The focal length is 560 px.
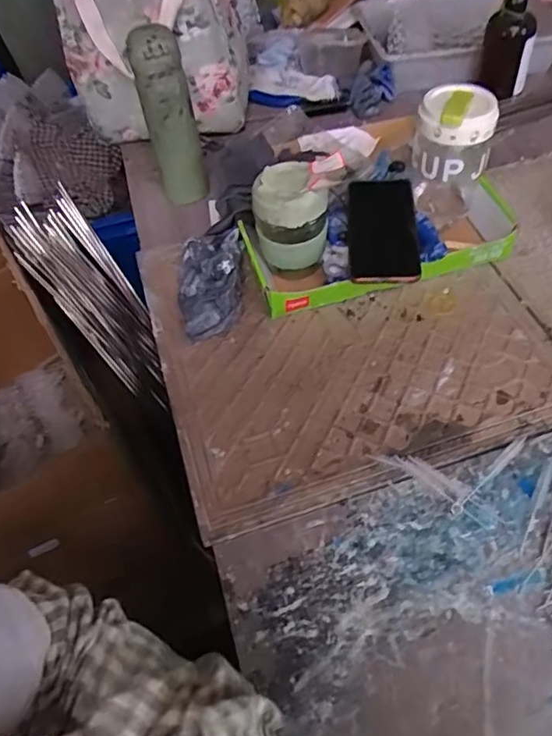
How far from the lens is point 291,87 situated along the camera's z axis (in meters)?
0.916

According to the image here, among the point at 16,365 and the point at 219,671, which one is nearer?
the point at 219,671

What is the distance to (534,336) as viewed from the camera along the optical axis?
588mm

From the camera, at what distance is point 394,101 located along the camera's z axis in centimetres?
90.0

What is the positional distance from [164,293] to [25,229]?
27.4 cm

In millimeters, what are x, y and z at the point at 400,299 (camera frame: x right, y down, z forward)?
(141, -78, 632)

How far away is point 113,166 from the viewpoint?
1.102m

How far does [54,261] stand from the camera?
81.9 centimetres

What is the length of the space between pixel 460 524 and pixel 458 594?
0.191ft

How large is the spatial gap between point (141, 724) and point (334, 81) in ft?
3.009

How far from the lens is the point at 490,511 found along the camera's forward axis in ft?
1.576

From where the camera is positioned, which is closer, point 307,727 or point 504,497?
point 307,727

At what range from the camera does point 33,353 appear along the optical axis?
1048 millimetres

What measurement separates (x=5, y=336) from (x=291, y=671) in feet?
2.679

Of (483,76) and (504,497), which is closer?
(504,497)

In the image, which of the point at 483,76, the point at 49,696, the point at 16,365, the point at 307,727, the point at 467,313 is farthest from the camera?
the point at 16,365

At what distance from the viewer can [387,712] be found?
40.3 cm

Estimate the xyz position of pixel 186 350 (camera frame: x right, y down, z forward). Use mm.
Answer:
(-97, -20, 618)

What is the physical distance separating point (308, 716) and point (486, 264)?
494 millimetres

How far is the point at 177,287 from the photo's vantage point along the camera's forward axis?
662 millimetres

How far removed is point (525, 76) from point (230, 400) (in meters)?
0.692

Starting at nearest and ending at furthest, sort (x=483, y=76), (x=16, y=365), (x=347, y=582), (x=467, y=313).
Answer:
(x=347, y=582)
(x=467, y=313)
(x=483, y=76)
(x=16, y=365)

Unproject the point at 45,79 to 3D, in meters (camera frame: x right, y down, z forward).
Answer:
(-0.487, -0.611, 1.195)
